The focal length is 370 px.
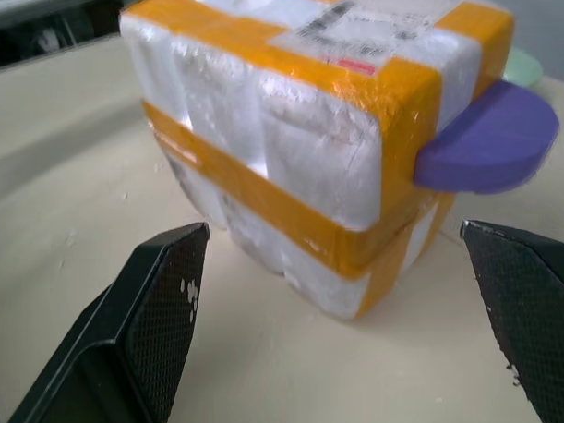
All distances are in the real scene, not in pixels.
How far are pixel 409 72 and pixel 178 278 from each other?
5.70 inches

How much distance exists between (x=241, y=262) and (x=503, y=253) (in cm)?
28.3

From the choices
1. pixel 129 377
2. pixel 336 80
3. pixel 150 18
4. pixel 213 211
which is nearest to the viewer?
pixel 129 377

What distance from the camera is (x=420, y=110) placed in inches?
6.57

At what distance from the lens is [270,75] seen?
18.5cm

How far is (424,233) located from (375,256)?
0.08 metres

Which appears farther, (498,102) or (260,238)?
(260,238)

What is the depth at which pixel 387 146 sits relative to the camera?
16.1cm

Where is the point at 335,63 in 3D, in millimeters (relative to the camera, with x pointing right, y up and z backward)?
(26, 73, -178)

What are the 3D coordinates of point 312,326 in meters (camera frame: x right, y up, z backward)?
(0.025, -0.095, -0.298)

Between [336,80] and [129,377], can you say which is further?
[336,80]

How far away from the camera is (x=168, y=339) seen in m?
0.07

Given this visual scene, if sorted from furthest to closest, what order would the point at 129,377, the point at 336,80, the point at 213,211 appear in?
the point at 213,211 > the point at 336,80 > the point at 129,377

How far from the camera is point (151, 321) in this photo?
65mm

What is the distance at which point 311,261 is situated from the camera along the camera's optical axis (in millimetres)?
254

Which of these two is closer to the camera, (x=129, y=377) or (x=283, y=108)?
(x=129, y=377)

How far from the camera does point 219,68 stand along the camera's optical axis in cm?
20.6

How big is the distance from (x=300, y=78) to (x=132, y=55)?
0.540ft

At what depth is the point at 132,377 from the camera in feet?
0.20

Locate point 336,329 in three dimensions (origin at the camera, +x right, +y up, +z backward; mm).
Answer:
(45, -96, -295)

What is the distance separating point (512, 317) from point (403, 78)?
0.12 m

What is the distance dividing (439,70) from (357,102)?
0.05 m

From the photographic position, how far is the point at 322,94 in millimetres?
167
